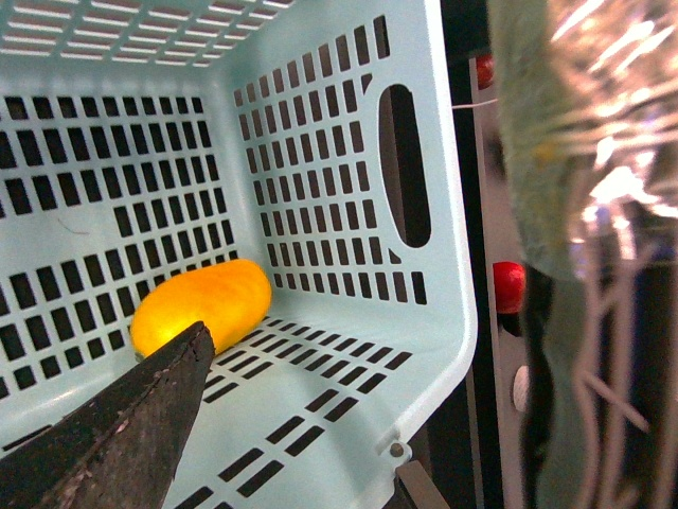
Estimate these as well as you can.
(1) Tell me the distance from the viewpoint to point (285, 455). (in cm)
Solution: Approximately 21.0 centimetres.
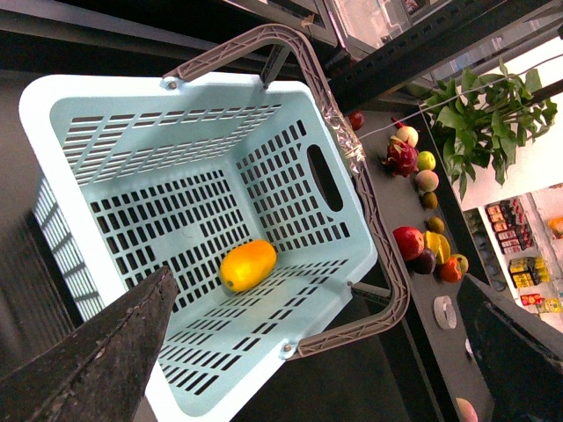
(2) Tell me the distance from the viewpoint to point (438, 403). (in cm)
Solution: Approximately 88.7 centimetres.
